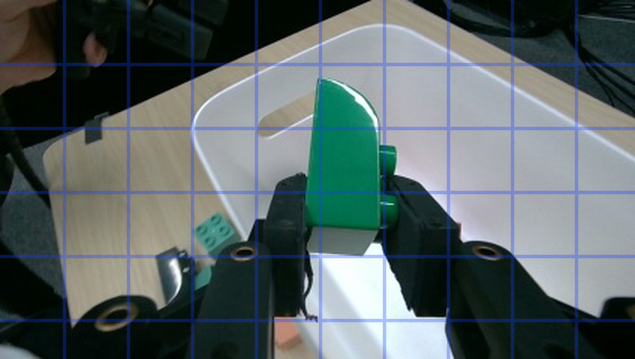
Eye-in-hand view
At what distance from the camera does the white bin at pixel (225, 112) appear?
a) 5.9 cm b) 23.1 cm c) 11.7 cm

b

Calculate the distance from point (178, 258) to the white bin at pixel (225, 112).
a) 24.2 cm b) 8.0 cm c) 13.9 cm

c

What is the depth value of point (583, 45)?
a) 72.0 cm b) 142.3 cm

b

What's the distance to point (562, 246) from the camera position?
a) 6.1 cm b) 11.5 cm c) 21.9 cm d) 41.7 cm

c

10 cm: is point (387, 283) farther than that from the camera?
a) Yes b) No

a

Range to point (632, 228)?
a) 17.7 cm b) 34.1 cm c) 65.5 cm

a

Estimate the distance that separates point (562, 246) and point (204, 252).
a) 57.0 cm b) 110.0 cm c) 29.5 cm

c

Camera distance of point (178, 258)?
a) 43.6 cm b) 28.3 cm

b

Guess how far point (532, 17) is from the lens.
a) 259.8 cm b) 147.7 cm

b

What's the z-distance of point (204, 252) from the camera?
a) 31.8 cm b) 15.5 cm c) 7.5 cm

a

